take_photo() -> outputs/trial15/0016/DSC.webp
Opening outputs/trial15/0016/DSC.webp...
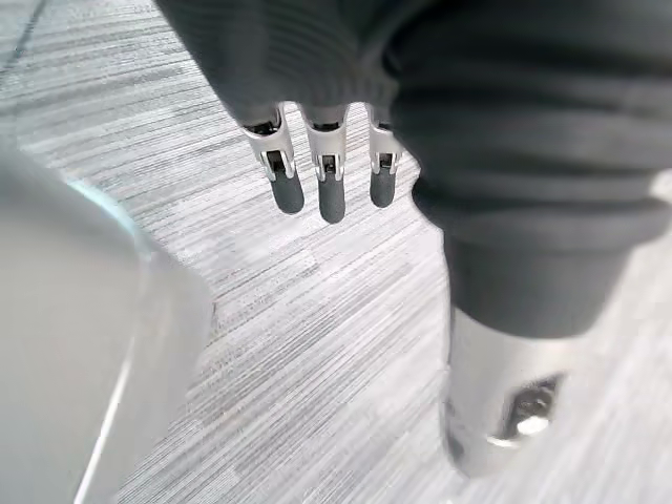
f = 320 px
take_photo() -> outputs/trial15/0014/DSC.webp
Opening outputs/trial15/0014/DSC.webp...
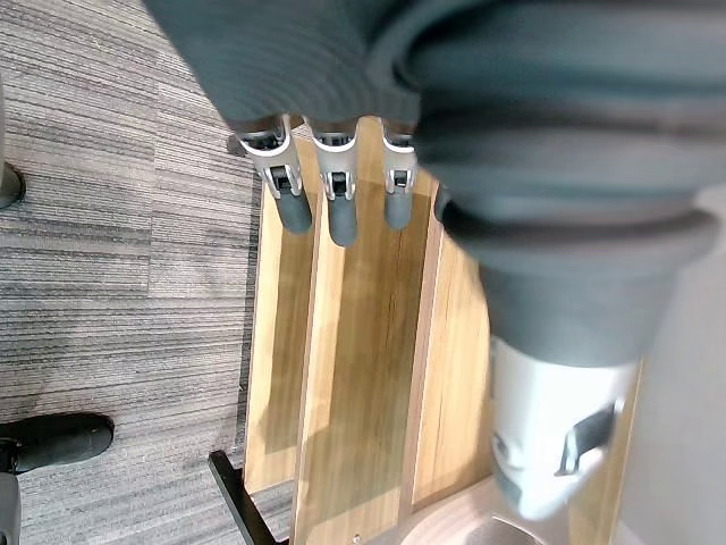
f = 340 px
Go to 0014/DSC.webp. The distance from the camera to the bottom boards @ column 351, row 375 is 37.6 centimeters.
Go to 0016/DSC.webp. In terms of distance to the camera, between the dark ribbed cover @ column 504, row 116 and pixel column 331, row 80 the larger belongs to pixel column 331, row 80.
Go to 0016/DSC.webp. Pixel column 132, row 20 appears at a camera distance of 45.5 centimeters.
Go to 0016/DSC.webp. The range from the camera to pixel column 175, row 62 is 48.0 centimeters.
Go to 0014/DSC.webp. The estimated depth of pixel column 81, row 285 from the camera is 44.5 centimeters.
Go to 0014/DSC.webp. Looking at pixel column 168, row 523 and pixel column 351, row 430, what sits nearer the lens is pixel column 351, row 430.
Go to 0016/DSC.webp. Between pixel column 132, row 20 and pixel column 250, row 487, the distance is 71.6 centimeters.
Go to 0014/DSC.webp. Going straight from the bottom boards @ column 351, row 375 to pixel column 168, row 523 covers 44.0 centimeters.
